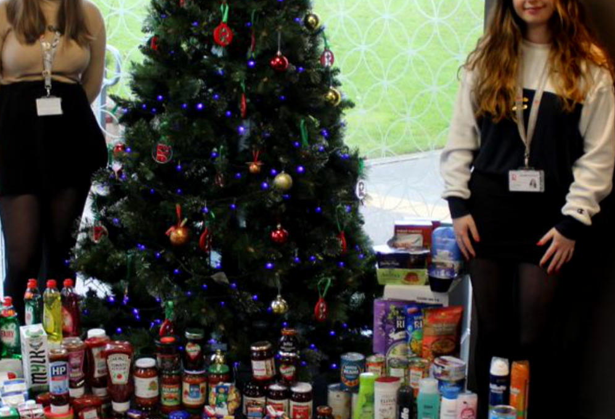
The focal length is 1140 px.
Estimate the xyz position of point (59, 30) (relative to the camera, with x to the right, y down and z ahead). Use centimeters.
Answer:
(-88, -64, 400)

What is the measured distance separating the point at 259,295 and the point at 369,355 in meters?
0.45

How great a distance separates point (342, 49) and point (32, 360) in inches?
72.6

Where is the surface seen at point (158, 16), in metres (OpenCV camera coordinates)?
(-0.52, -0.68, 3.98)

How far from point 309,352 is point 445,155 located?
89 centimetres

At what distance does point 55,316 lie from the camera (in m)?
3.85

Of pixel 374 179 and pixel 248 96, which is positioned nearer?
pixel 248 96

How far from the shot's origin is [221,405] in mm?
3623

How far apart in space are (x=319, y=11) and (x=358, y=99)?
16.6 inches

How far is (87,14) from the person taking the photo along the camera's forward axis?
13.4 ft

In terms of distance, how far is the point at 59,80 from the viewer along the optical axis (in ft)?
13.2

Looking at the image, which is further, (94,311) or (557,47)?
(94,311)

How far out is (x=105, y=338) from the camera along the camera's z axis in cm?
381

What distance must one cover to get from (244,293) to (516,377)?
3.25 ft

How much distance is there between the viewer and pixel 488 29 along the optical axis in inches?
139

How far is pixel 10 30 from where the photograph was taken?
3.96m

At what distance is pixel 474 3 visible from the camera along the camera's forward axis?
426cm

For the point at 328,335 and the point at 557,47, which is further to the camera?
the point at 328,335

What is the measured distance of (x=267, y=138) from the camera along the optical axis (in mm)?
3922

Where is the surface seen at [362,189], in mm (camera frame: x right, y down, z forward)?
(202, -73, 4250)

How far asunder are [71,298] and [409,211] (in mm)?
1430
